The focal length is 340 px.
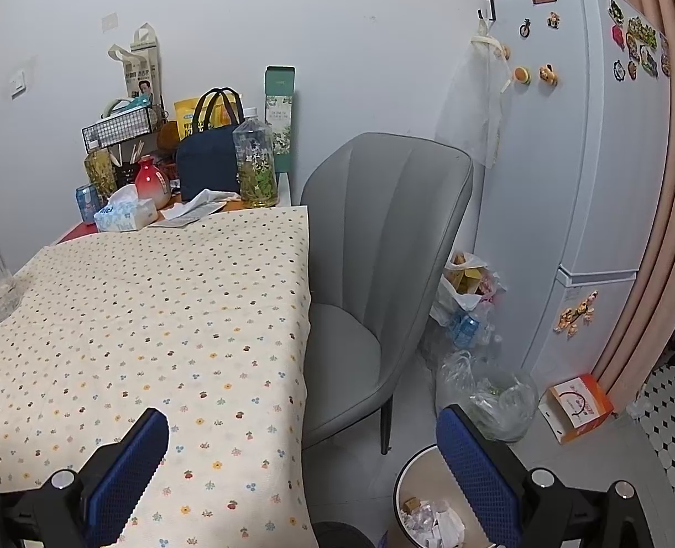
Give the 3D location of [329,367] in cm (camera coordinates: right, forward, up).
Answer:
(-1.5, 72.3, -20.3)

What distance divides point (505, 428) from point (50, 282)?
1.24 meters

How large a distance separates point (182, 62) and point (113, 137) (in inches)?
13.21

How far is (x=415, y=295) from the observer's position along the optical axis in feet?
1.93

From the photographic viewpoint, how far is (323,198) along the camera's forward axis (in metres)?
0.85

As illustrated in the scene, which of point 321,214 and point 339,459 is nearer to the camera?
point 321,214

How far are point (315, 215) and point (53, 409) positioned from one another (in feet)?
2.39

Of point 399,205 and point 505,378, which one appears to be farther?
point 505,378

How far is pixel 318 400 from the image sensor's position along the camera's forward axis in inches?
25.33

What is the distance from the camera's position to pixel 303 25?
34.71 inches

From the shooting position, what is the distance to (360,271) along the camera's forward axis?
841 millimetres

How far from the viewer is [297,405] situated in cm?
31.1

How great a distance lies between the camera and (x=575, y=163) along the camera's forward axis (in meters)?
0.71

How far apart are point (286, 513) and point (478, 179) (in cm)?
125.9

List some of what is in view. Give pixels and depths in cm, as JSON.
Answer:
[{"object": "grey chair", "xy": [373, 286], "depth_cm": 81.3}, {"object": "fridge", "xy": [572, 154], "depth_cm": 71.2}, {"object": "round bin", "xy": [431, 527], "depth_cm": 57.9}]

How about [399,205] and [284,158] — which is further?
[284,158]

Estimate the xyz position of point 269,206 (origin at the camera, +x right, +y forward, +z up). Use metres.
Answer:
(-0.154, 0.764, 0.157)

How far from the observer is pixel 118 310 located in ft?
1.34
